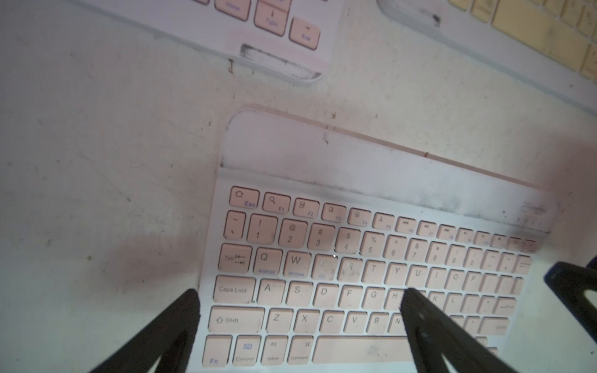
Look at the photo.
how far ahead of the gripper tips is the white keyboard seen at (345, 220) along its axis 0.039 metres more.
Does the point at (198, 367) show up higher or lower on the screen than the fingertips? The point at (198, 367) is lower in the photo.
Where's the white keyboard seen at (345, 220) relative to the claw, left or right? Right for the white keyboard seen at (345, 220).
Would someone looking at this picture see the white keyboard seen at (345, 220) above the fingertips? Yes.
